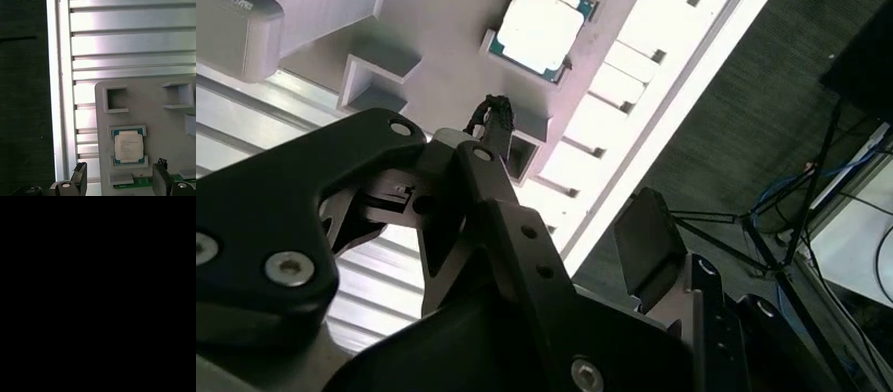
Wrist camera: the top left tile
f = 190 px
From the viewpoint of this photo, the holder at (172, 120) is 30.4 cm away.
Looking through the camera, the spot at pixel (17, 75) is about 118.3 cm away.
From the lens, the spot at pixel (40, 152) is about 117.3 cm away.
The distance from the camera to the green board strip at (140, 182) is 29.2 cm.
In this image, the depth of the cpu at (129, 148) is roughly 29.1 cm.
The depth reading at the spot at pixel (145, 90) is 30.7 cm.
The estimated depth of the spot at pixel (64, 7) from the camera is 31.7 cm.
